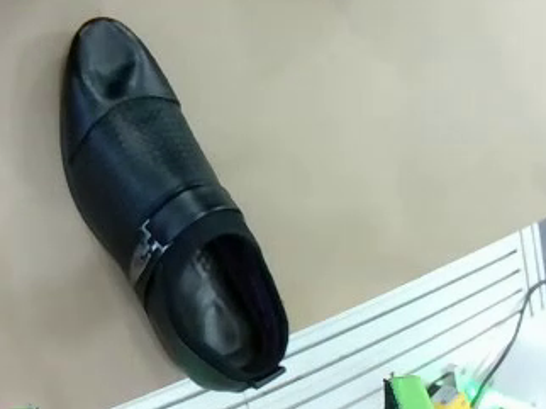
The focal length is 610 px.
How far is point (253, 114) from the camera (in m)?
0.525
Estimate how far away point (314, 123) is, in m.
0.550
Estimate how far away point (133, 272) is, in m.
0.413
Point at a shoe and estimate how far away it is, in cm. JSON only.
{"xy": [148, 196], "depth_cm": 40.0}
